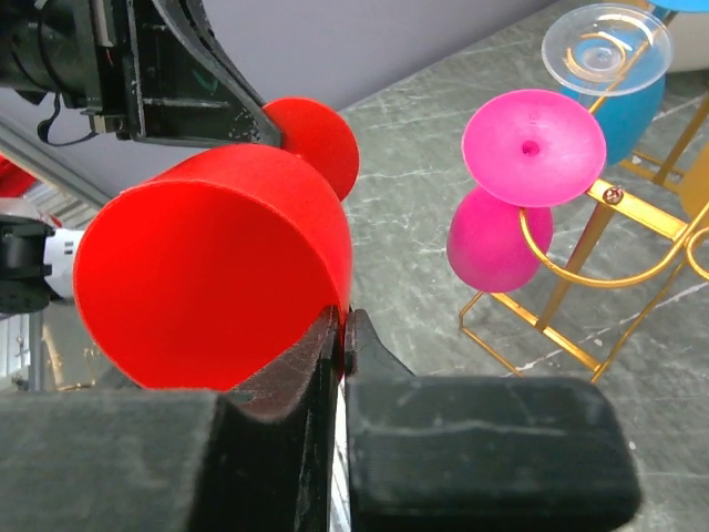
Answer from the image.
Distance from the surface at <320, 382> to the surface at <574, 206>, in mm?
roughly 580 millimeters
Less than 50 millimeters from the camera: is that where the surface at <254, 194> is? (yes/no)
no
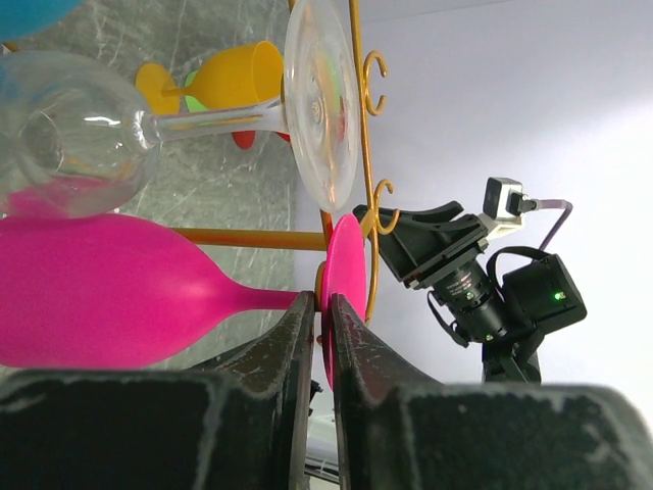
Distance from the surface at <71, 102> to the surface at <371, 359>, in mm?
roughly 144 millimeters
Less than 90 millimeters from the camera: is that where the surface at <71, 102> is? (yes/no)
no
